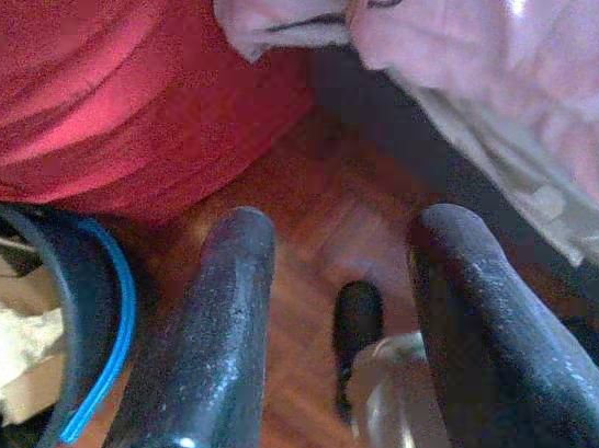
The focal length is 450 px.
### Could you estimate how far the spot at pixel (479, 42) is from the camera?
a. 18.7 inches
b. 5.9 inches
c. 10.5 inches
c

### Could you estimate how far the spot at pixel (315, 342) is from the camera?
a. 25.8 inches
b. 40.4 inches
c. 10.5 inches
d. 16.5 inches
a

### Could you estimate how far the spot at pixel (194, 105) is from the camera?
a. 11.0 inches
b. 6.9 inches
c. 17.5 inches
c

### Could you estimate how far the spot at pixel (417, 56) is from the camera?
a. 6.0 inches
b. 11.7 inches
b

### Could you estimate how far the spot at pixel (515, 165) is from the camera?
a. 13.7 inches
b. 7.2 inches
a

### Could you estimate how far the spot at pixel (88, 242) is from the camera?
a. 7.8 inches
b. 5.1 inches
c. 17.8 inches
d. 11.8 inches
c

